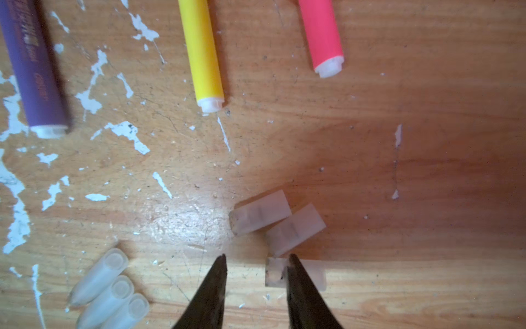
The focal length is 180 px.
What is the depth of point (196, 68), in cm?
9.9
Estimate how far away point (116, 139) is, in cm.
11.8
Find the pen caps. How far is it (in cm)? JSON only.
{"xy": [260, 212], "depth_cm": 11.5}
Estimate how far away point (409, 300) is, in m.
0.118
